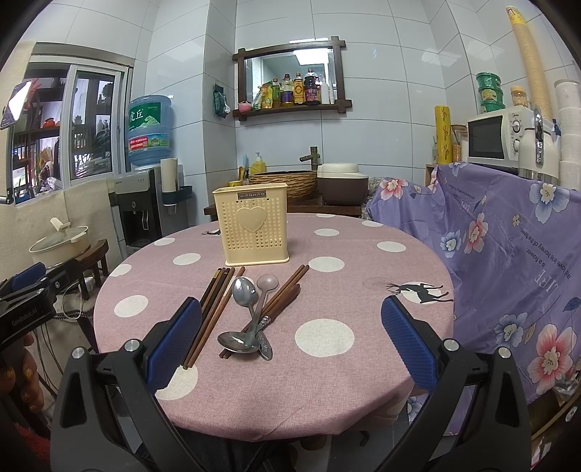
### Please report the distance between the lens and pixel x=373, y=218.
90.4 cm

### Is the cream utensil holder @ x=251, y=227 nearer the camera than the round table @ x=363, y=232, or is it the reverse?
the cream utensil holder

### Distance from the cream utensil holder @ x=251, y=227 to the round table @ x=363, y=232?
33.1 cm

